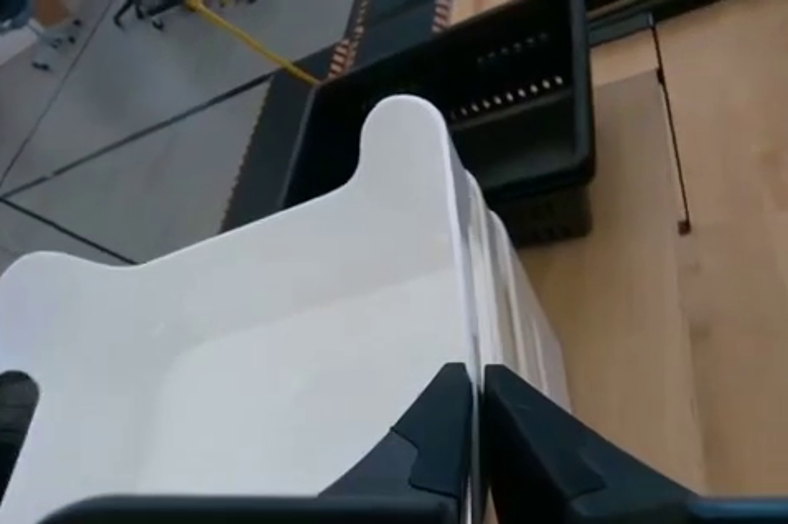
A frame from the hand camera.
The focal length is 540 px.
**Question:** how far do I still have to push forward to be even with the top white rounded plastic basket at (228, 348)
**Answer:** Still 4.7 inches.

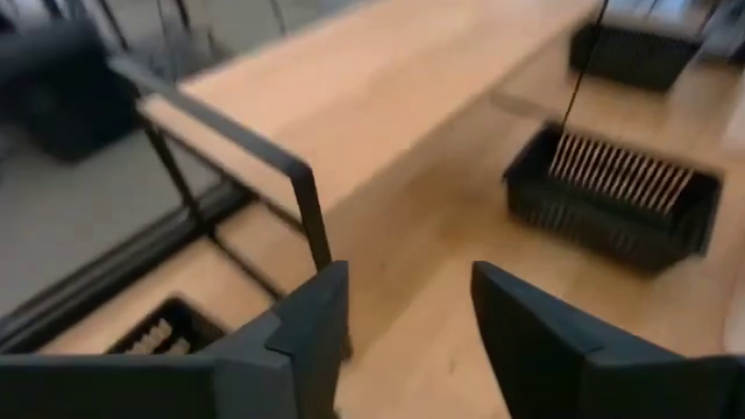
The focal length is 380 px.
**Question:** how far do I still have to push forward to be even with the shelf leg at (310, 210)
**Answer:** Still 2.3 inches.

